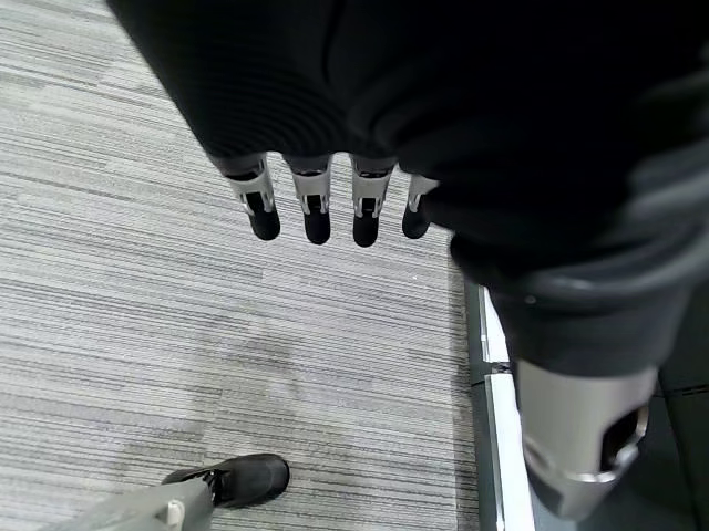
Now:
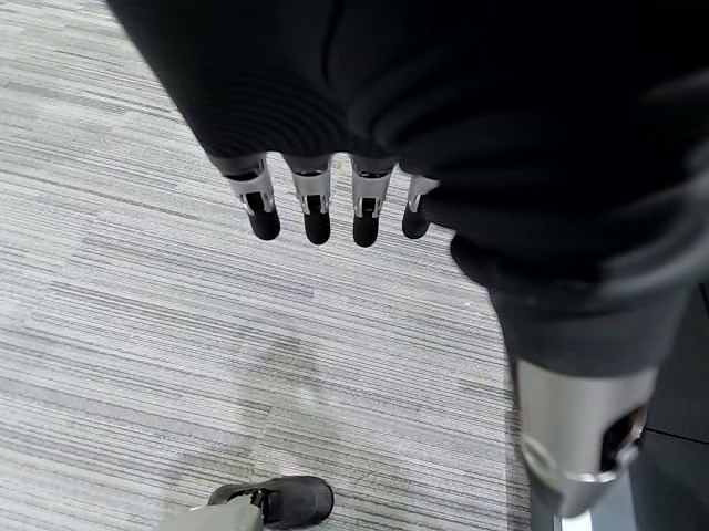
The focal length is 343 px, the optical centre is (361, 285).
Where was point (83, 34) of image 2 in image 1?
out of view
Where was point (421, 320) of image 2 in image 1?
[372, 295]
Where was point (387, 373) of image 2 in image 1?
[340, 348]
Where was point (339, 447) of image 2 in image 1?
[294, 423]
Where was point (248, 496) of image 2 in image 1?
[200, 478]
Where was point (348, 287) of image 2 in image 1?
[298, 266]
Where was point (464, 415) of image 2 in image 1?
[414, 382]
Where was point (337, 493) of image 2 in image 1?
[293, 467]
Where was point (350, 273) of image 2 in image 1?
[300, 252]
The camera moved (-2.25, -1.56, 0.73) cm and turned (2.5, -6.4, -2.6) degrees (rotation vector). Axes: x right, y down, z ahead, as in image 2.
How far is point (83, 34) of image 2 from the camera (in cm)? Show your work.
Same point in image 1: out of view, so can't triangulate
Estimated depth: about 94.6 cm
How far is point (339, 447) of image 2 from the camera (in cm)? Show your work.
Same point in image 1: (294, 423)
Lens distortion: small
Corrected for the turn = (294, 423) rotated by (-2.5, 6.4, 2.6) degrees = (326, 436)
Disparity in x = 326 - 339 = -13 px
Pixels from centre = 326 - 361 = -35 px
Depth = (focal length * move right - pixels from centre * move ahead) / disparity = (343 * (-2.25) - (-35) * 0.73) / (-13) = (-771.75 - (-25.55)) / (-13) = -746.2 / (-13) = 57.4 cm
